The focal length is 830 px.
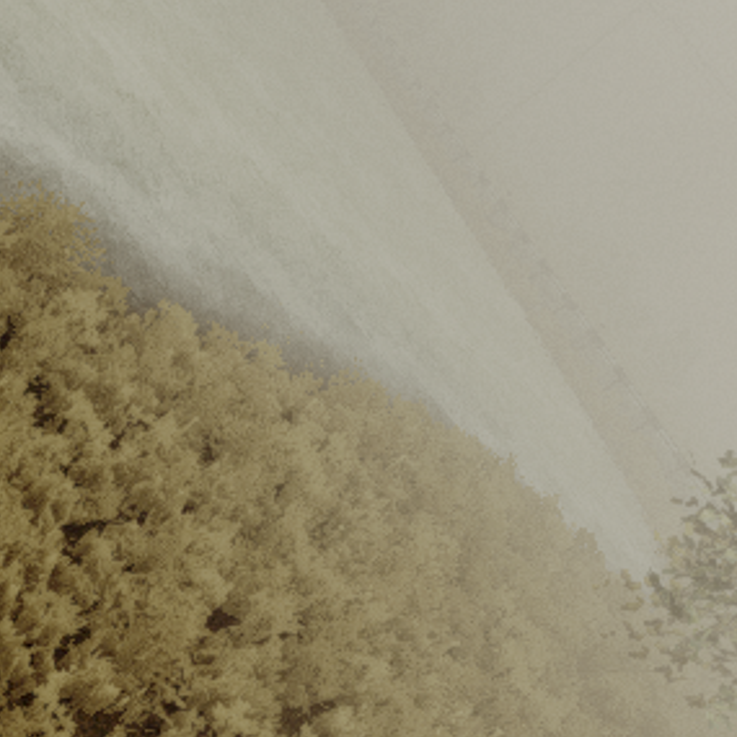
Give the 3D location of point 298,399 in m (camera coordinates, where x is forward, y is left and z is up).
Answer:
(9.79, 0.87, -0.39)

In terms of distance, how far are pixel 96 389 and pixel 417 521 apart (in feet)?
15.7

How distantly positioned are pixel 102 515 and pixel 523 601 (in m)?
7.01

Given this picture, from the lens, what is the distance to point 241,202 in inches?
564

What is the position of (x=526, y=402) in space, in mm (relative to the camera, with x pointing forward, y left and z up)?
(23302, -3904, -1027)

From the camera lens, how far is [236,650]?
598cm

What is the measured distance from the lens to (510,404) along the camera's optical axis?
70.0 feet

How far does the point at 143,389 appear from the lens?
7208mm

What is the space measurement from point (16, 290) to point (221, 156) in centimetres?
942

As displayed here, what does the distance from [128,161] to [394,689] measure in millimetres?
7893

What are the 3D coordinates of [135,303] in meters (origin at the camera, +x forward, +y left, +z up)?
(8.69, 2.52, 0.68)

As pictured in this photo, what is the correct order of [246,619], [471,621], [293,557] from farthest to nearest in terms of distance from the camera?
1. [471,621]
2. [293,557]
3. [246,619]

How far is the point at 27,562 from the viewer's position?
4787mm

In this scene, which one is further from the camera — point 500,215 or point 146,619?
point 500,215

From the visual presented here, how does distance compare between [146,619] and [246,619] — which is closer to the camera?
[146,619]

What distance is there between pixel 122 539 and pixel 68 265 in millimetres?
2674

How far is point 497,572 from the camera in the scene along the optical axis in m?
11.5

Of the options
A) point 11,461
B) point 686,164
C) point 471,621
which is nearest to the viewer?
point 11,461

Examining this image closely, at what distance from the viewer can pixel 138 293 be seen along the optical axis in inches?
350

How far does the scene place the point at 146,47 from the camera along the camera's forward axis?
53.1 feet

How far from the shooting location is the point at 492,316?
28.3 m

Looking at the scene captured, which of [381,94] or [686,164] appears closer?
[381,94]
